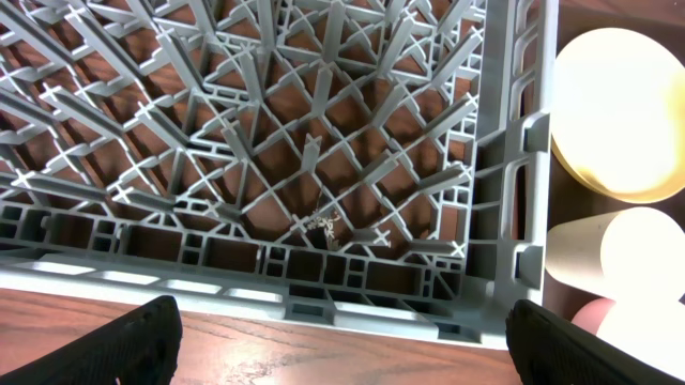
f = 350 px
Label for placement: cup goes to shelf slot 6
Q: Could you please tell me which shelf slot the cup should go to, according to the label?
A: Shelf slot 6
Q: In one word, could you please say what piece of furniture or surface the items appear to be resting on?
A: Table
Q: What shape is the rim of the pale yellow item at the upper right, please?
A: Its rim is round.
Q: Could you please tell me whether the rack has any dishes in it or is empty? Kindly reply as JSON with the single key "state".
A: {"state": "empty"}
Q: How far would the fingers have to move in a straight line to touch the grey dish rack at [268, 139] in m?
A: 0.229 m from the fingertips.
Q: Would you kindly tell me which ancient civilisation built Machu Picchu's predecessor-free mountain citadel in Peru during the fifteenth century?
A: Machu Picchu was built by the Inca civilisation.
